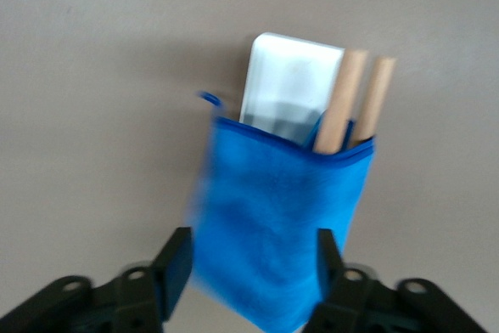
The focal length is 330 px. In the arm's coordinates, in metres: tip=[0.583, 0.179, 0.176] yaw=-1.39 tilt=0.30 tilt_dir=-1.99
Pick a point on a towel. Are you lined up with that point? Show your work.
Towel: pixel (280, 215)
Spot straight below the gripper: (234, 196)
Error right in the picture ~ 0.027 m
Error up in the picture ~ -0.007 m
Picture right, in the arm's axes = (cos(yaw), sin(yaw)) = (cos(-1.39), sin(-1.39)) = (0.180, -0.984)
Picture up, in the arm's axes = (-sin(yaw), cos(yaw)) = (0.984, 0.180)
Move = error right * picture right + error up * picture up = 0.027 * (0.180, -0.984) + (-0.007) * (0.984, 0.180) = (-0.002, -0.028) m
Target = tip + move = (0.583, 0.179) + (-0.002, -0.028) = (0.581, 0.151) m
Length of the move = sqrt((-0.002)**2 + (-0.028)**2) = 0.028 m
Lined up (within 0.02 m)? 0.028 >= 0.02, so no
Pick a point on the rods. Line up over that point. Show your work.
Rods: pixel (344, 96)
Spot straight below the gripper: (234, 196)
Error right in the picture ~ 0.069 m
Error up in the picture ~ 0.071 m
Picture right, in the arm's axes = (cos(yaw), sin(yaw)) = (cos(-1.39), sin(-1.39)) = (0.180, -0.984)
Picture up, in the arm's axes = (-sin(yaw), cos(yaw)) = (0.984, 0.180)
Move = error right * picture right + error up * picture up = 0.069 * (0.180, -0.984) + 0.071 * (0.984, 0.180) = (0.082, -0.055) m
Target = tip + move = (0.583, 0.179) + (0.082, -0.055) = (0.665, 0.124) m
Length of the move = sqrt(0.082**2 + (-0.055)**2) = 0.099 m
Already lined up (within 0.02 m)? 0.099 >= 0.02, so no
